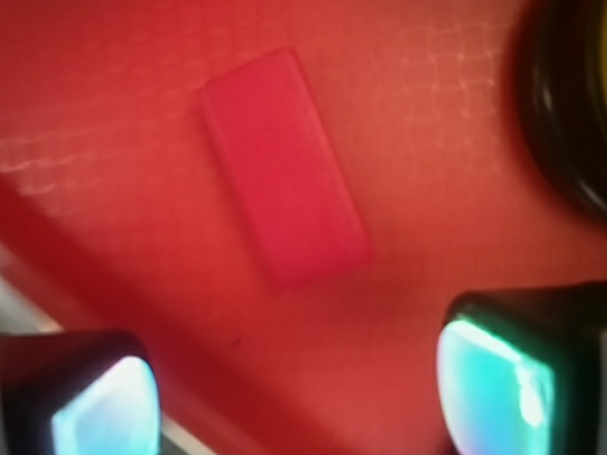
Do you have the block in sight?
Yes
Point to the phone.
Not in this picture
